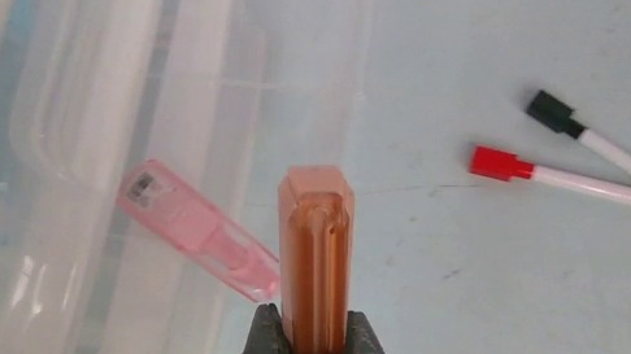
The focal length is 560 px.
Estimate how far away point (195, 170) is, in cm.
26.5
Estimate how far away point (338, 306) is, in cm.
10.8
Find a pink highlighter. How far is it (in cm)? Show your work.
Pixel: (160, 200)
Edge pixels: (186, 254), (220, 211)
Span in the image = sqrt((220 - 186)^2 + (254 - 211)^2) = 55 px
True span ≈ 2.3 cm
Distance from the camera = focal length * true span / span in the image = 560 * 2.3 / 55 = 23.4 cm
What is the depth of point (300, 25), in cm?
35.3
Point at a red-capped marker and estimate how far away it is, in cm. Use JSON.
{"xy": [497, 164], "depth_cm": 30.5}
